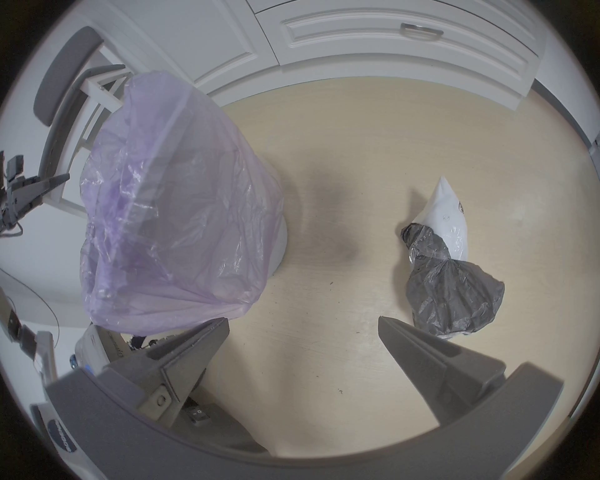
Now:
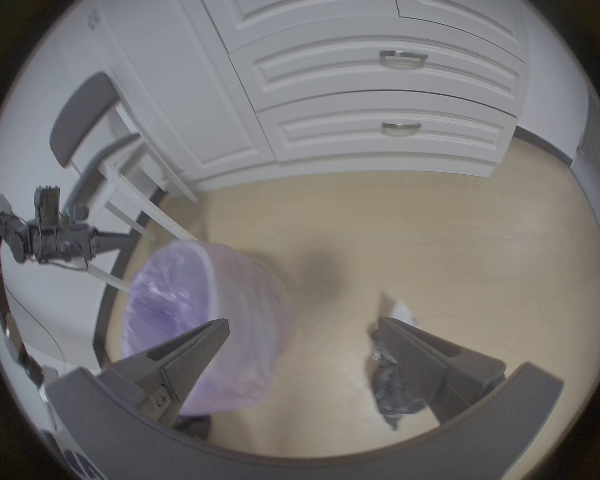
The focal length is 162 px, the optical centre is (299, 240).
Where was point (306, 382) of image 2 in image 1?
[318, 298]
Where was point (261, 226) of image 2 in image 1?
[262, 130]
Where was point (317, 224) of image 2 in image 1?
[328, 120]
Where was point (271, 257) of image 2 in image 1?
[274, 157]
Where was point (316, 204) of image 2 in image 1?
[327, 103]
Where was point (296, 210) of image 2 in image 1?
[303, 110]
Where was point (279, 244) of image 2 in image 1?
[284, 143]
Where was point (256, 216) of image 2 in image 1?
[256, 123]
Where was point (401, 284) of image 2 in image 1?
[432, 182]
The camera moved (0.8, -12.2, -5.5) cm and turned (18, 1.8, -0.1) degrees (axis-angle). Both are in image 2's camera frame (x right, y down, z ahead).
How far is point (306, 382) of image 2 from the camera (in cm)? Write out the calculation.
In image 1: (318, 298)
Lens distortion: too large to triangulate
Estimated depth ≈ 26.7 cm
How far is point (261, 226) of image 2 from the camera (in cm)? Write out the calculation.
In image 1: (262, 130)
Lens distortion: too large to triangulate
Estimated depth ≈ 51.5 cm
